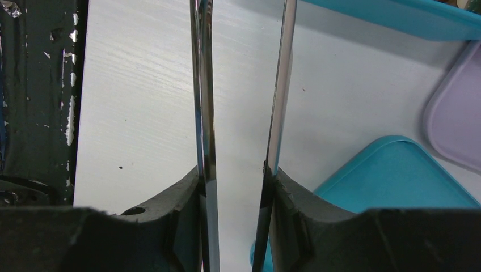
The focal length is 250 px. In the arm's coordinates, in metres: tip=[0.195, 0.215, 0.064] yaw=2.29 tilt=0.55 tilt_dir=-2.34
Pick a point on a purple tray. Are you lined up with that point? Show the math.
Purple tray: pixel (453, 110)
Where the gripper would land: (240, 133)
Gap right in the image ~ 0.160 m
Gap up in the image ~ 0.023 m
Image right, in the arm's axes = (cos(yaw), sin(yaw)) = (cos(2.29), sin(2.29)) = (-0.659, 0.752)
Image up, in the arm's axes = (-sin(yaw), cos(yaw)) = (-0.752, -0.659)
Move = gap right * image right + gap up * image up = 0.160 * (-0.659, 0.752) + 0.023 * (-0.752, -0.659) = (-0.123, 0.105) m
Target = tip + move = (0.195, 0.215) + (-0.123, 0.105) = (0.072, 0.320) m
Length of the move = sqrt((-0.123)**2 + 0.105**2) = 0.162 m
Lined up (within 0.02 m)? 0.162 >= 0.02, so no
